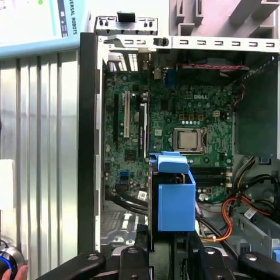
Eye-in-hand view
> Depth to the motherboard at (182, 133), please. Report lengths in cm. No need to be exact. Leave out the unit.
43
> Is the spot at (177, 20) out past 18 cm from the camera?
Yes.
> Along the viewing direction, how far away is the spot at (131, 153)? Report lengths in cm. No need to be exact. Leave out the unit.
44
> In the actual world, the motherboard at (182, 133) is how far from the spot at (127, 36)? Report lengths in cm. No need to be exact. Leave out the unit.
21
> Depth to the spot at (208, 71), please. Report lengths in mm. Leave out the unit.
315
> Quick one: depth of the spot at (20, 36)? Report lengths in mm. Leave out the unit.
438
